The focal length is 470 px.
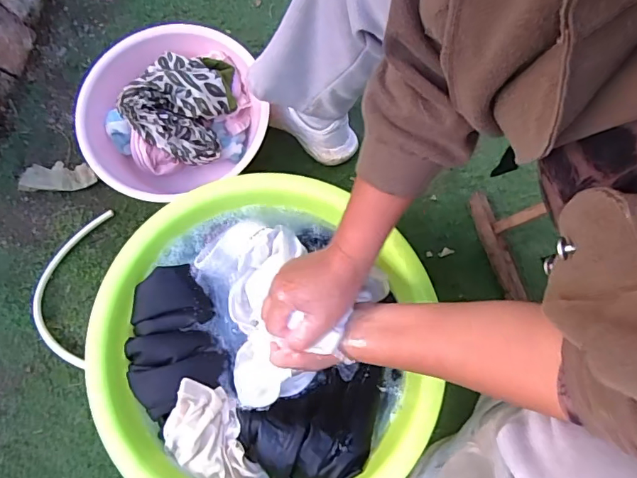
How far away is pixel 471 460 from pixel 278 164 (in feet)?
1.965

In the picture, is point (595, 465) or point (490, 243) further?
point (490, 243)

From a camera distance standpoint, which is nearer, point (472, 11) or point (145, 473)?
point (472, 11)

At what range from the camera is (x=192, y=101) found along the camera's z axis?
0.826 m

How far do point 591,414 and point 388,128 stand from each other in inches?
10.59

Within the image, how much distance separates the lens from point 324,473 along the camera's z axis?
63.3 cm

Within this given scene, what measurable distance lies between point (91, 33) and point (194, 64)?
0.337 metres

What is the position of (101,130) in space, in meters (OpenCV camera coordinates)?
(-0.403, -0.201, 0.847)

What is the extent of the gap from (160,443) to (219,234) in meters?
0.319

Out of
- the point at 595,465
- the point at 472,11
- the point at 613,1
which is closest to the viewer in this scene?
the point at 613,1

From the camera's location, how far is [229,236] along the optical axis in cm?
73.5

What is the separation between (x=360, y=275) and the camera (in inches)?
18.84

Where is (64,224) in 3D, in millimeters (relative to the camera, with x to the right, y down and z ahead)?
(-492, -28, 880)

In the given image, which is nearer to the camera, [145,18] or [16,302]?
[16,302]

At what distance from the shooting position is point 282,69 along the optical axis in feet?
2.266

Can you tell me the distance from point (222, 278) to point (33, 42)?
0.699 m

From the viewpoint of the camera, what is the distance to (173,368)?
648 millimetres

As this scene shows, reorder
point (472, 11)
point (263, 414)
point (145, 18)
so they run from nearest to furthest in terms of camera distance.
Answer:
1. point (472, 11)
2. point (263, 414)
3. point (145, 18)

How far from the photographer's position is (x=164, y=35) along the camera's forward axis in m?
0.844

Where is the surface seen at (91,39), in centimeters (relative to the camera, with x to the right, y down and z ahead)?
(-49.0, -43.1, 98.5)

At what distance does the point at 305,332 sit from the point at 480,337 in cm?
16.3

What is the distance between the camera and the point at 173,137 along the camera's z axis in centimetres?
82.5

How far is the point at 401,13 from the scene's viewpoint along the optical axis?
36.1 centimetres
